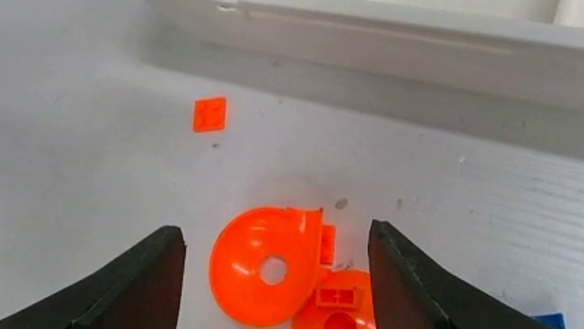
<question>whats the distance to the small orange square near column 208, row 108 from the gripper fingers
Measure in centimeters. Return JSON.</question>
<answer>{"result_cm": 14.3}</answer>
